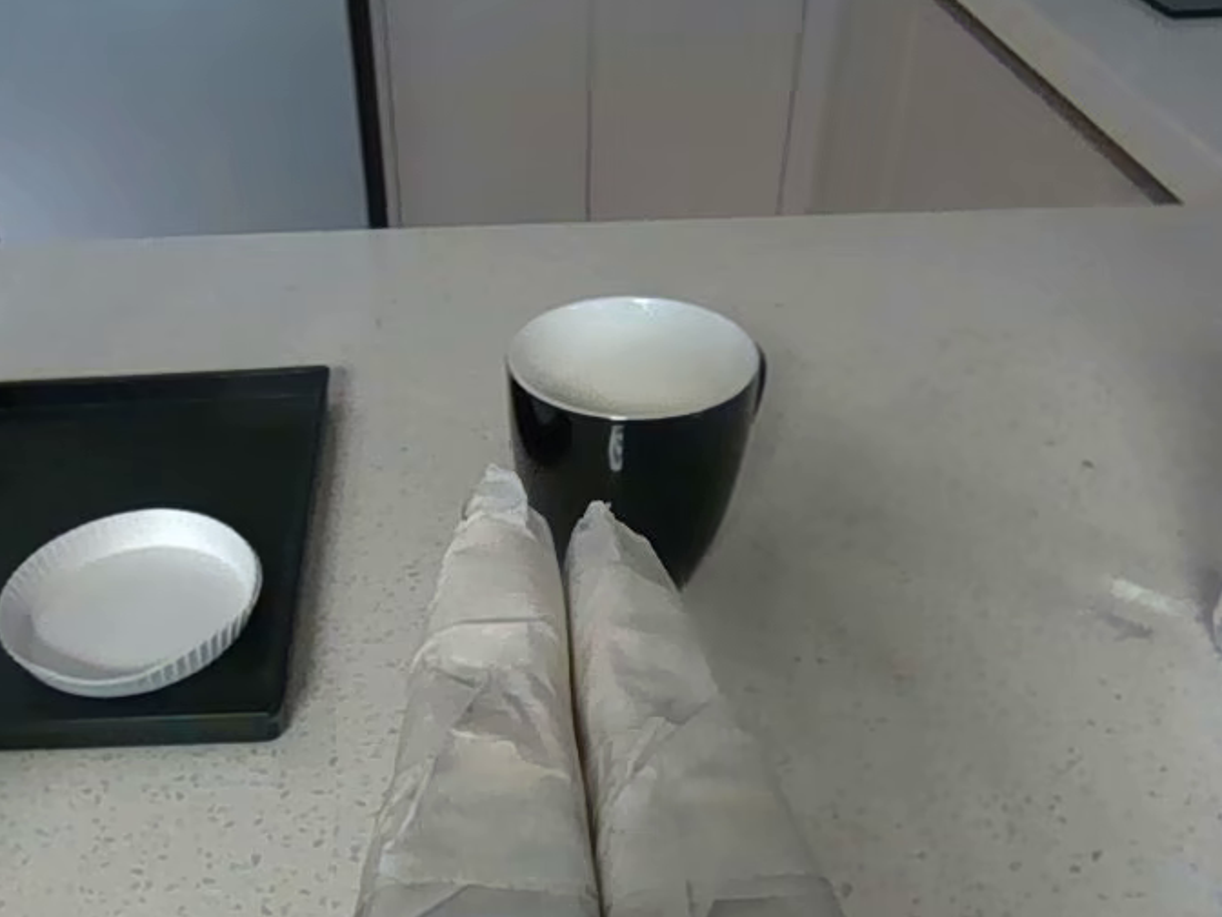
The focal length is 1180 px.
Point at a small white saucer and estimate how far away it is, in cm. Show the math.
Location: (126, 604)
Endpoints: (8, 652), (256, 553)
Apparent span = √((256 - 8)² + (652 - 553)²) = 267 px
True span ≈ 9.7 cm
Depth = focal length × true span / apparent span = 1180 × 9.7 / 267 = 42.9 cm
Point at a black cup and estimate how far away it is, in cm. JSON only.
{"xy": [635, 368], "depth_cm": 44.7}
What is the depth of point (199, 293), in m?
0.633
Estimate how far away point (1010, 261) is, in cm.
62.6
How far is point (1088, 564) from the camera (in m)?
0.455
